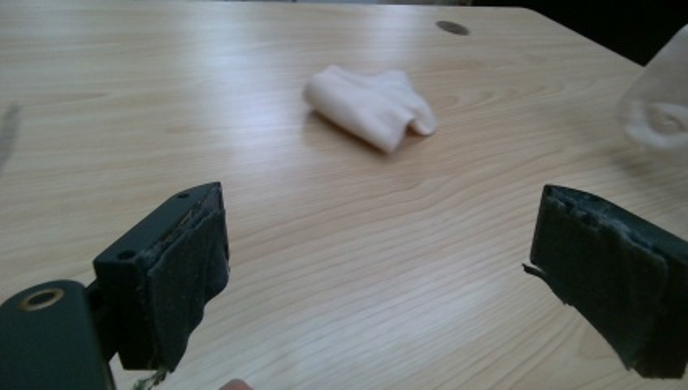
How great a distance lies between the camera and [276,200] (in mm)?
209

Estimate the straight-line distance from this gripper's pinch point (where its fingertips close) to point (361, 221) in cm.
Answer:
9.6

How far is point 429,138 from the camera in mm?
284

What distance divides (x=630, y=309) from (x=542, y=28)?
2.131 ft

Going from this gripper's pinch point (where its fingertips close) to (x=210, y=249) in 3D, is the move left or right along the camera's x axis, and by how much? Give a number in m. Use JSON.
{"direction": "left", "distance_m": 0.042}

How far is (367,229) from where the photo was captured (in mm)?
206

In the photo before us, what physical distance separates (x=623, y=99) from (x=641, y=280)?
33.4 centimetres

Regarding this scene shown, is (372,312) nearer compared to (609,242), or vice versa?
(609,242)

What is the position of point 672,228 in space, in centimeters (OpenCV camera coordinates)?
(24.3, 2.4, 25.8)

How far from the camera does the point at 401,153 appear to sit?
0.26 m

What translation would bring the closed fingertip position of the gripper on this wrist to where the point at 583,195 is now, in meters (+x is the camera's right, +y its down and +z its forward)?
(0.047, -0.007, -0.031)

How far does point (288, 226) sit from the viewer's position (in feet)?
0.65

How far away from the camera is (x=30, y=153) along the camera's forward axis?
7.94 inches

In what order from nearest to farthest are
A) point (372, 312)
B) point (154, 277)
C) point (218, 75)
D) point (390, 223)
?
point (154, 277)
point (372, 312)
point (390, 223)
point (218, 75)

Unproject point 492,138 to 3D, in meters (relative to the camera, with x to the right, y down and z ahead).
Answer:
(0.127, -0.048, 0.301)

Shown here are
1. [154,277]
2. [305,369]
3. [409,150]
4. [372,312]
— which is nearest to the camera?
[154,277]

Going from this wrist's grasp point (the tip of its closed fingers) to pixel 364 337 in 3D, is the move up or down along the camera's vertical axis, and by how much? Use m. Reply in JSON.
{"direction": "down", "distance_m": 0.057}

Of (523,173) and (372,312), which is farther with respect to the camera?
(523,173)

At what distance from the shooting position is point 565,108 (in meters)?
0.37

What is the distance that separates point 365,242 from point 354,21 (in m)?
0.34

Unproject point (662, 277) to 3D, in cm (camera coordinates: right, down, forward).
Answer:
(5.5, 1.4, 6.0)

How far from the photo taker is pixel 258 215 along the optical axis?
0.653ft

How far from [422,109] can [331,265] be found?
0.16 metres

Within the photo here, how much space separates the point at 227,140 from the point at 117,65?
12.8cm

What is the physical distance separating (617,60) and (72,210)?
0.68 meters

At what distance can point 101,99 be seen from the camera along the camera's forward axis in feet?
0.81

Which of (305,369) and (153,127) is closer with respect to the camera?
(305,369)
